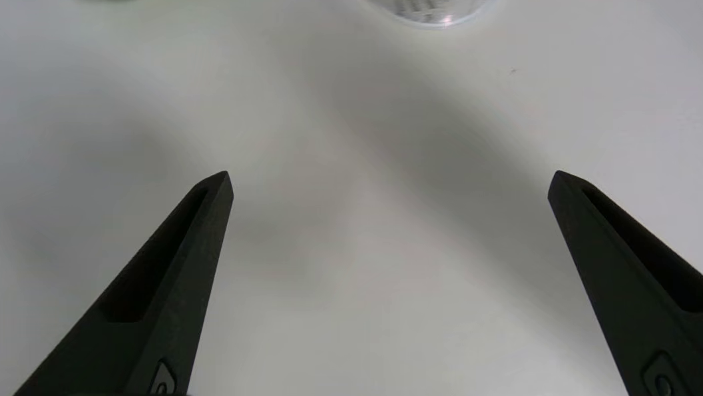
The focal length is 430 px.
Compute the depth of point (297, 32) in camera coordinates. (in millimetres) 296 mm
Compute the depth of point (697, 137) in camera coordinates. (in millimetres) 276 mm
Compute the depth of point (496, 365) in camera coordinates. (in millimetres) 244 mm
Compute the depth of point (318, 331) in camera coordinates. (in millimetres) 249 mm
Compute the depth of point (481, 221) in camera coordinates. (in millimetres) 264 mm
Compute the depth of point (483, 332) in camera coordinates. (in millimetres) 248 mm
